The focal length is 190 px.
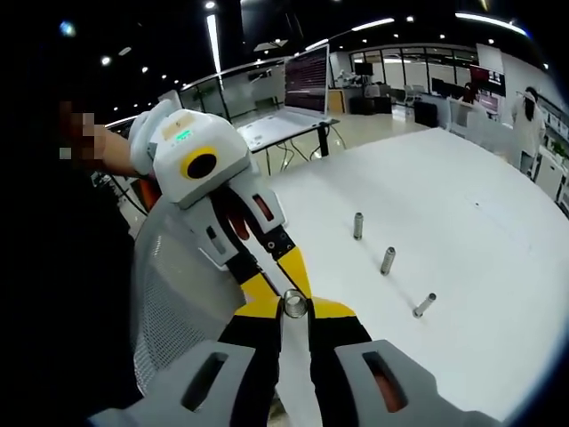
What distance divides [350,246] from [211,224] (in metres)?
0.259

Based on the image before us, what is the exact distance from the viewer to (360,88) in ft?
12.703

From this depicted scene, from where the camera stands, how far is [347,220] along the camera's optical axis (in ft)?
1.273

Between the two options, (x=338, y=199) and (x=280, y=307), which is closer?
(x=280, y=307)

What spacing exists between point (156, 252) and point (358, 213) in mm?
349

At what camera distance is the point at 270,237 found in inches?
5.99

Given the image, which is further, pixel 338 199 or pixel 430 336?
pixel 338 199

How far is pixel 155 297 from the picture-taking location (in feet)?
0.603

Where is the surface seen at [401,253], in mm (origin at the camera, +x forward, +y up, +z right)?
(293, -65, 196)

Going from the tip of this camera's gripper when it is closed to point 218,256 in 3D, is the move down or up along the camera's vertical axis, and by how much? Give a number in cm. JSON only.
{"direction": "up", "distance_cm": 2.9}

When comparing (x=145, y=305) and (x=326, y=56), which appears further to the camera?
(x=326, y=56)

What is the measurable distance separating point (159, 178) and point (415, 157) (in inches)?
28.41

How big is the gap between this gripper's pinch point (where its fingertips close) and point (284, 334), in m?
0.156

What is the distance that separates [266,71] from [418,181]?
6065 millimetres

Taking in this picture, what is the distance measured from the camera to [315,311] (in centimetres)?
9.0

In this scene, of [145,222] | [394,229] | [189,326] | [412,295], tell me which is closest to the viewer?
[189,326]

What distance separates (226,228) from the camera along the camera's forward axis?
15.8cm

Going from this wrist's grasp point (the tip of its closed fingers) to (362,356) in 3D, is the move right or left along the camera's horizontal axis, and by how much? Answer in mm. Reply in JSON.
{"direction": "right", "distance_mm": 22}

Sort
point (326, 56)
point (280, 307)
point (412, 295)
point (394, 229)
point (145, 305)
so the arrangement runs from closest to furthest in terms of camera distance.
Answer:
point (280, 307) < point (145, 305) < point (412, 295) < point (394, 229) < point (326, 56)

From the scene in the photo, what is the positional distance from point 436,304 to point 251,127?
77.0 cm

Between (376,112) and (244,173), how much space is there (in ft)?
17.192

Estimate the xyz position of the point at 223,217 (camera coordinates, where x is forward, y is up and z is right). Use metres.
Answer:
(0.165, -0.001, -0.063)

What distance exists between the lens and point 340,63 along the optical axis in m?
4.171

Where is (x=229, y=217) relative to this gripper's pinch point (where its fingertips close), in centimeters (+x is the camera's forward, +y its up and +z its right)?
(5.6, 6.1, -6.6)

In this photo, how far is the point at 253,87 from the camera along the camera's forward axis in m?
4.722

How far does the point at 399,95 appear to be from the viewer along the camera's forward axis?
12.552 feet

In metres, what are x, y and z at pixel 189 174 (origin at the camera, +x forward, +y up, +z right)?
(0.111, 0.028, -0.069)
